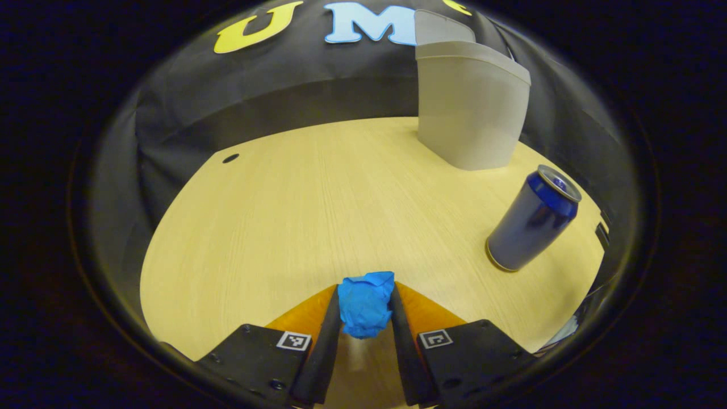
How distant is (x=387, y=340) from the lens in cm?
11.6

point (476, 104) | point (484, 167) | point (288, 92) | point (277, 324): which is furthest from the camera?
point (288, 92)

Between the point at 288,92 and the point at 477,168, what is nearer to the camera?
the point at 477,168

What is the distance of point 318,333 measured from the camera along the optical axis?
70 mm

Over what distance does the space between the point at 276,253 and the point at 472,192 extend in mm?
298

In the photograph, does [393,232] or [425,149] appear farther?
[425,149]

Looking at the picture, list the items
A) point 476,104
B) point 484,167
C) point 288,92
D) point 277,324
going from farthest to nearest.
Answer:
point 288,92 → point 484,167 → point 476,104 → point 277,324

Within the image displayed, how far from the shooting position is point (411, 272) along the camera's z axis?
16.6cm

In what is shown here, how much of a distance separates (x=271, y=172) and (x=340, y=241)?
24.2 centimetres

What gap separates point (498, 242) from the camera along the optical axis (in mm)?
150

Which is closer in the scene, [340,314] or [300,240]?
[340,314]

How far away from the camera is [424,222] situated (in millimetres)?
214

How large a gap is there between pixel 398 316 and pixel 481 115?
313 mm

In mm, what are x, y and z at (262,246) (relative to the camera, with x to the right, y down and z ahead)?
(-127, 54, 198)

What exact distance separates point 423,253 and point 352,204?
0.119 meters

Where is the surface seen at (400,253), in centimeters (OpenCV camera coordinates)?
(3.9, 5.5, 18.4)

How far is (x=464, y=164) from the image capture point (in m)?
0.293

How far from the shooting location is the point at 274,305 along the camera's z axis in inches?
5.56

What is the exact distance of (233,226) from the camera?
0.225 metres

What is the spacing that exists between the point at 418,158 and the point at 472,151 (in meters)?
0.110

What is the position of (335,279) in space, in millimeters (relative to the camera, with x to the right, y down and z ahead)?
(-27, 79, 165)

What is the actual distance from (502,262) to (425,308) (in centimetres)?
12.4

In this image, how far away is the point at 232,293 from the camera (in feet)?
0.476
